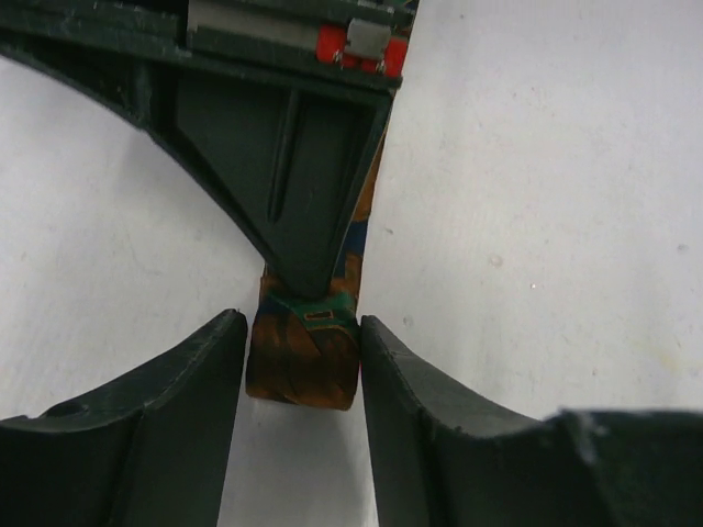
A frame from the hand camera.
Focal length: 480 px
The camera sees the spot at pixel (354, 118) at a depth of 4.8 in.
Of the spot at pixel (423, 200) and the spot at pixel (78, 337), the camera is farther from the spot at pixel (423, 200).
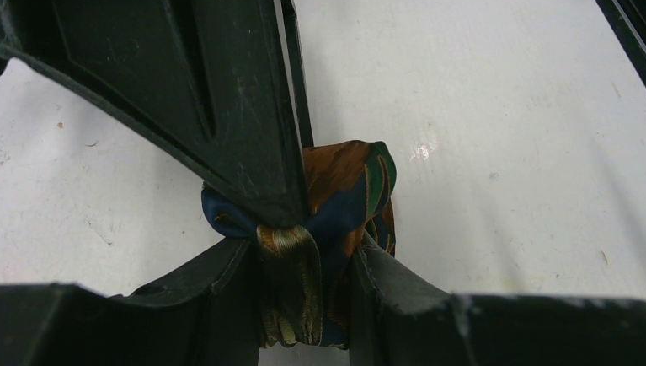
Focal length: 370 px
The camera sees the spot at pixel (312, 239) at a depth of 4.1 in.
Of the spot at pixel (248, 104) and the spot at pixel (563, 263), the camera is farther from the spot at pixel (563, 263).
